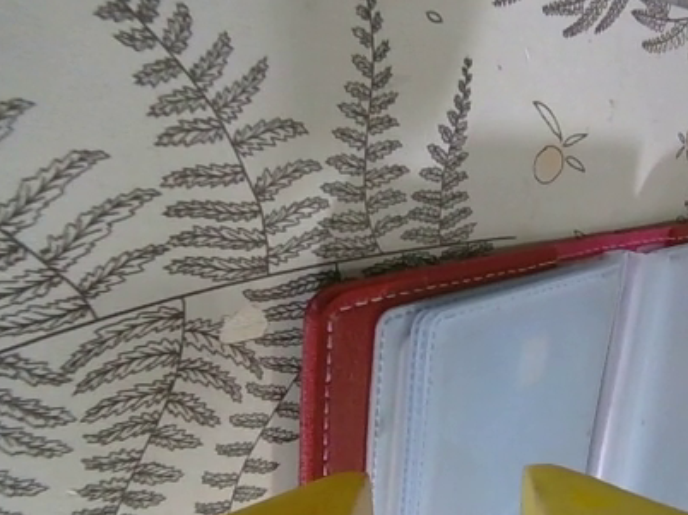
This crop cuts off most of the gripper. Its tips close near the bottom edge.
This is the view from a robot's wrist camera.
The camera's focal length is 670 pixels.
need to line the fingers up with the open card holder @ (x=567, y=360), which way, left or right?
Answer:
Should be right.
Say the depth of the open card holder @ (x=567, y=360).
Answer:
I'd estimate 14.0 centimetres.
